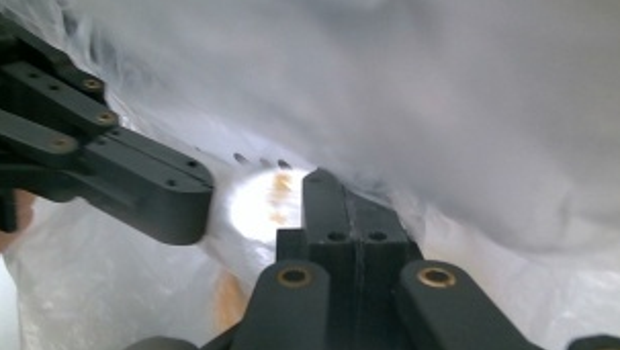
the surface at (x=156, y=199) z distance from camera: 13.3 centimetres.
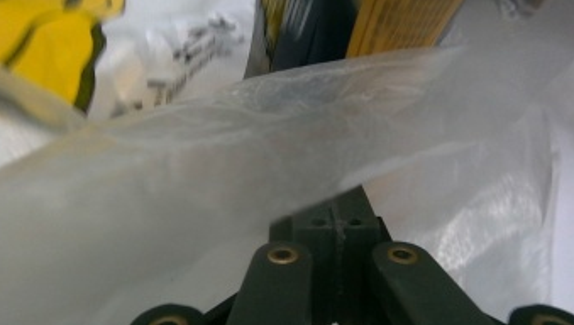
the surface at (x=398, y=324) z distance from camera: 5.6 centimetres.
